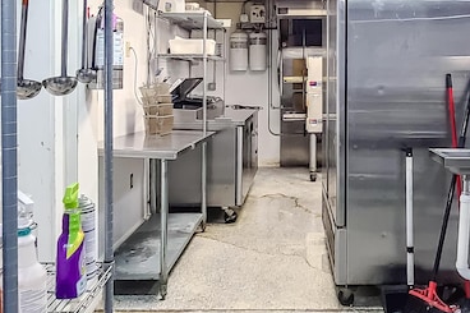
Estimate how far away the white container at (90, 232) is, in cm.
168.8
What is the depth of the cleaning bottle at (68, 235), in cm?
149.0
